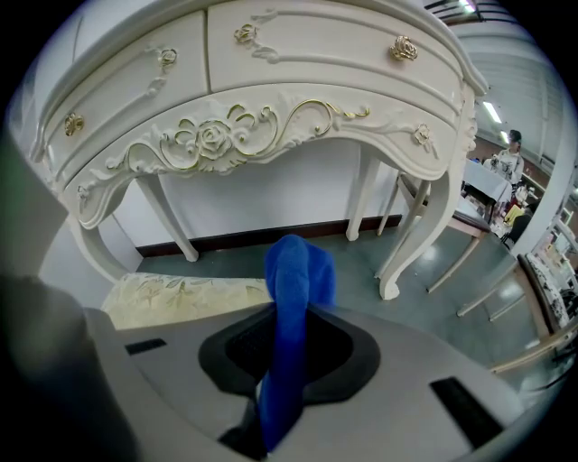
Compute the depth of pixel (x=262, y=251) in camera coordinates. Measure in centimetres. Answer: 73.5 centimetres.
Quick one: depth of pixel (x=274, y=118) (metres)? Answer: 0.109 metres.
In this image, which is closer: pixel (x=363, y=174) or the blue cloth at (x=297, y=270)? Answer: The blue cloth at (x=297, y=270).
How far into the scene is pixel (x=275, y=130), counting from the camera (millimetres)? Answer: 117 millimetres.
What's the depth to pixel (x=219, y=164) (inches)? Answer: 5.1 inches.
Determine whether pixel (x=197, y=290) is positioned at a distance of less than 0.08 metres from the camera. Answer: No.
